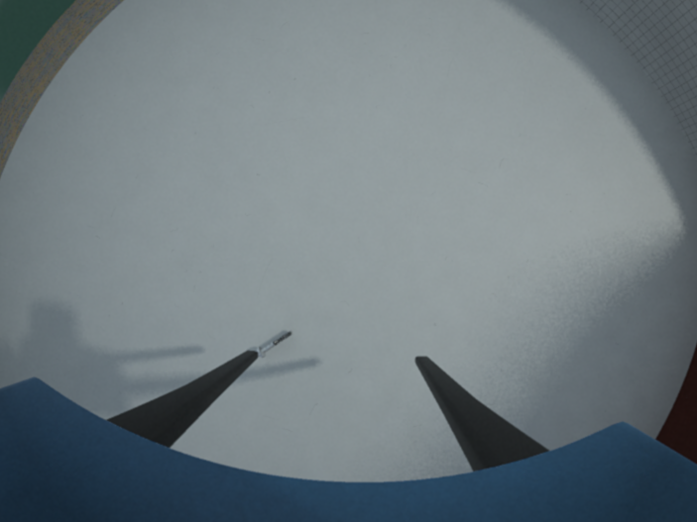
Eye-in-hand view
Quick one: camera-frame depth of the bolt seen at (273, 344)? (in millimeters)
159
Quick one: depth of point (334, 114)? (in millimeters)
171
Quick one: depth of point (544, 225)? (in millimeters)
171
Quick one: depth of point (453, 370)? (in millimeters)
165
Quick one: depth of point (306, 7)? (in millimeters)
175
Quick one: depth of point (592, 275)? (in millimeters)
170
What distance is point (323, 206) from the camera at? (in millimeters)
168
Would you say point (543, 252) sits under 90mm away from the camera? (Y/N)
N.
